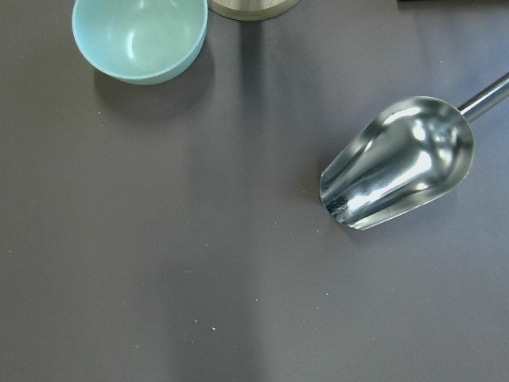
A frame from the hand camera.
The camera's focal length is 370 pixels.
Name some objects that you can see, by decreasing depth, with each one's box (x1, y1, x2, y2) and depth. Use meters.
- light blue bowl: [72, 0, 208, 84]; 0.404 m
- metal scoop: [320, 73, 509, 230]; 0.353 m

